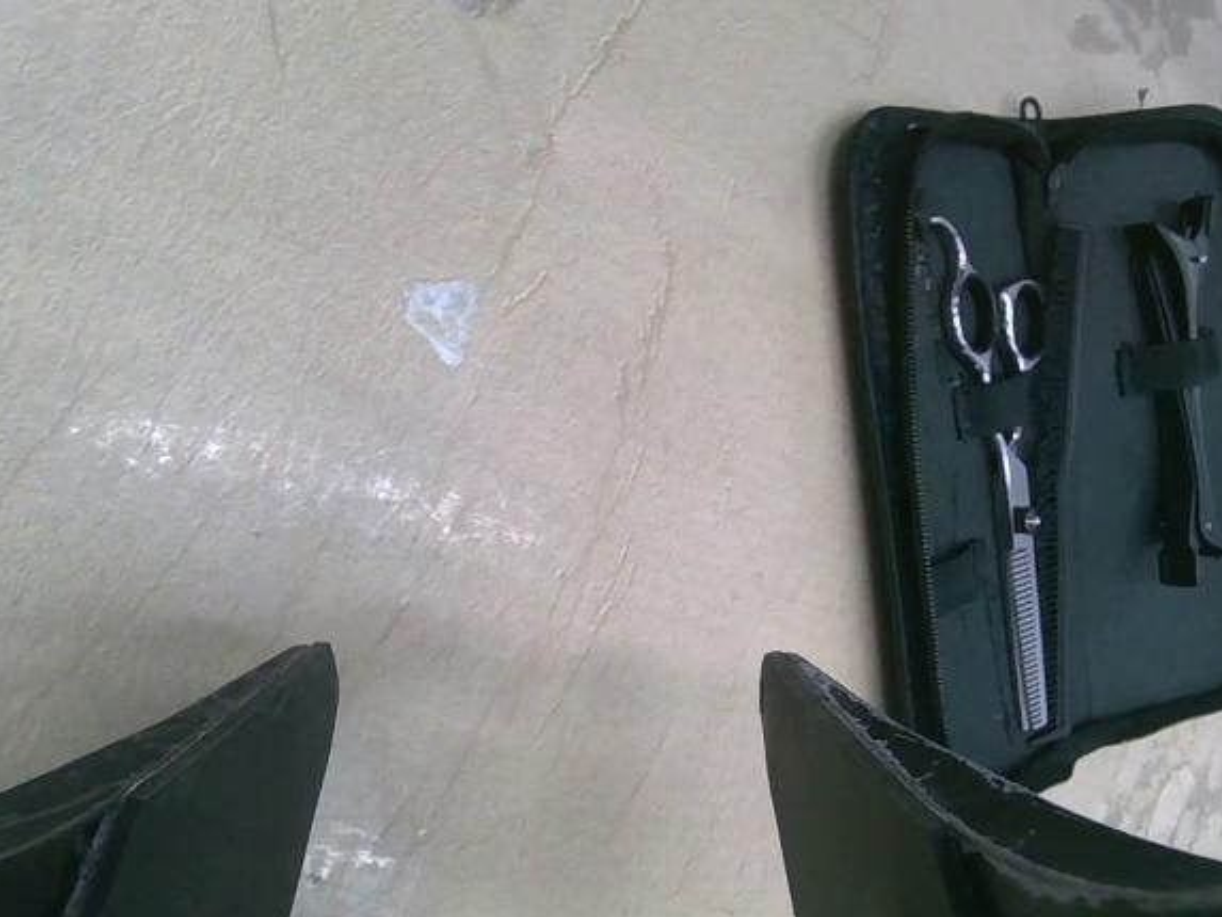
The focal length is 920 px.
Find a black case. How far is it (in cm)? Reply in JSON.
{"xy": [1161, 651], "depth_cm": 32.7}
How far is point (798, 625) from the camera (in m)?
0.25
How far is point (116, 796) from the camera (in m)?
0.08
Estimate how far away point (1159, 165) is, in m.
0.31
